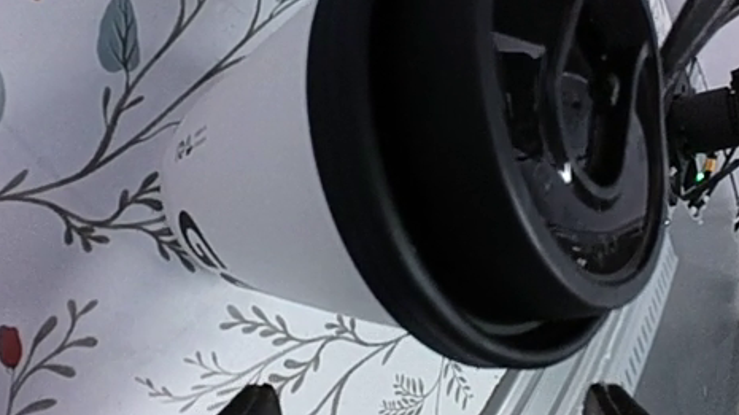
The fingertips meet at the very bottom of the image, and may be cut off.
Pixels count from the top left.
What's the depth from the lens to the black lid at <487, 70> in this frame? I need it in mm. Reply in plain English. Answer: The z-distance from the camera to the black lid at <487, 70> is 66 millimetres.
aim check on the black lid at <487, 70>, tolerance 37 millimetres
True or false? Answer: false
